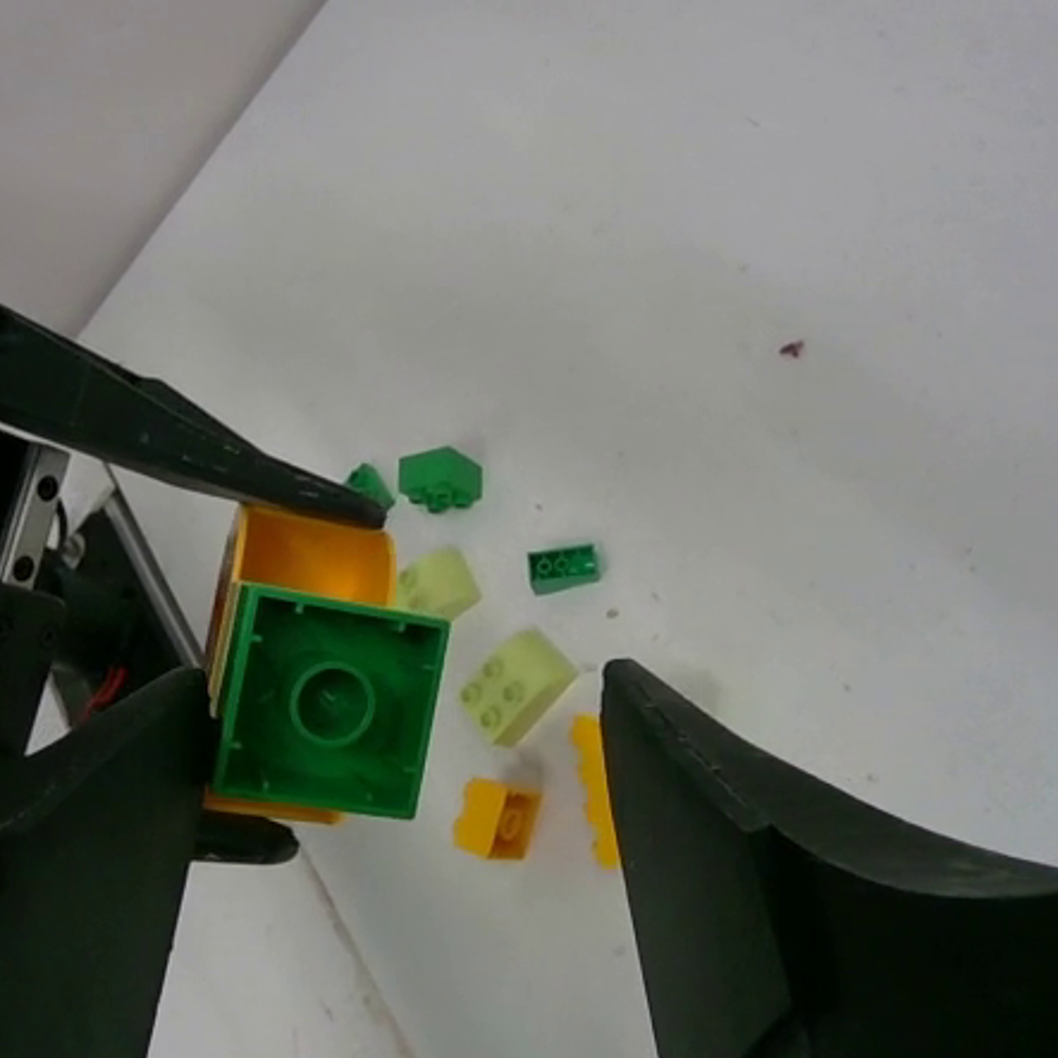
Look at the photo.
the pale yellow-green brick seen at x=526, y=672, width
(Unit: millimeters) Best guess: 35 millimeters.
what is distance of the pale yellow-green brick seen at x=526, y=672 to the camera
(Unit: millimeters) Around 429 millimeters.
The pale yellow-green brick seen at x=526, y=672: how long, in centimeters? Looks like 5.0 centimeters.
